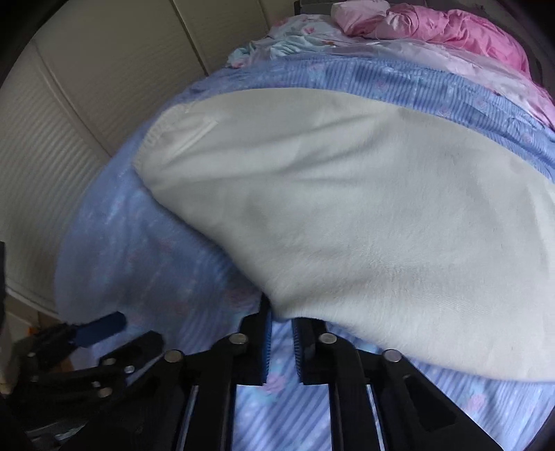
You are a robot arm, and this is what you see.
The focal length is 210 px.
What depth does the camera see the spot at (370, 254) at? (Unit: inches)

Approximately 5.0 inches.

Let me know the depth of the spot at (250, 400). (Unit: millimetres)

That's 118 millimetres.

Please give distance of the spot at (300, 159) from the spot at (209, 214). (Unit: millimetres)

About 98 millimetres.

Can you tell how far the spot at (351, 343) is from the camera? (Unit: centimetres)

Around 7.3 centimetres.

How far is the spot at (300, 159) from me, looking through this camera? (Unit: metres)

Maybe 0.189 metres.

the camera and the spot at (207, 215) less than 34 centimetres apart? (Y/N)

Y

